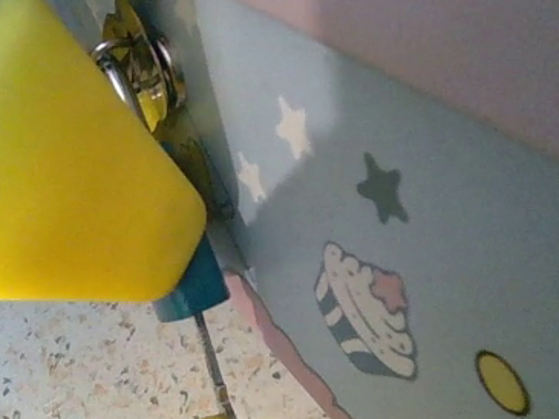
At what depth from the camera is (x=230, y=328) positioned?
16.4 centimetres

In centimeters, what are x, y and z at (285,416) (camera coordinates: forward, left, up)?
(14.6, -0.1, -5.1)

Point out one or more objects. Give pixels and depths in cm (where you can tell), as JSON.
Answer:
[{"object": "key", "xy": [219, 378]}, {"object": "padlock", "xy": [193, 289], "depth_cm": 8.5}]

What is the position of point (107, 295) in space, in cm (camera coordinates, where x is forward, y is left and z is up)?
(7.3, 2.1, -1.1)

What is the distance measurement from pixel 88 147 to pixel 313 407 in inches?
4.01

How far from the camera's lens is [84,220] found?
0.067 meters

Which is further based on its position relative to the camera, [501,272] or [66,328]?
[66,328]

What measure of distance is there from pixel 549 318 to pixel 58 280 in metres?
0.050

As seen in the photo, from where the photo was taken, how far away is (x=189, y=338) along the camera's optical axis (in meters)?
0.166

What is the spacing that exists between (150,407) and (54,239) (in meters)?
0.106

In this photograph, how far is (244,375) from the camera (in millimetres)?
155

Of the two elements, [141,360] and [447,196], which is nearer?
[447,196]

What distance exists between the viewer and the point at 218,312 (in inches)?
6.63

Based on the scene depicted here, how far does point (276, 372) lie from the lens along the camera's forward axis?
6.03 inches

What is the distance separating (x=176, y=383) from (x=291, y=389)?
3.3 centimetres

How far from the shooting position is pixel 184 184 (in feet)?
0.253

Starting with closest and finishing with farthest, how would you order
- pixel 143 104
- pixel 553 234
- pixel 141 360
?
1. pixel 553 234
2. pixel 143 104
3. pixel 141 360

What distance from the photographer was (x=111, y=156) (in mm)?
67
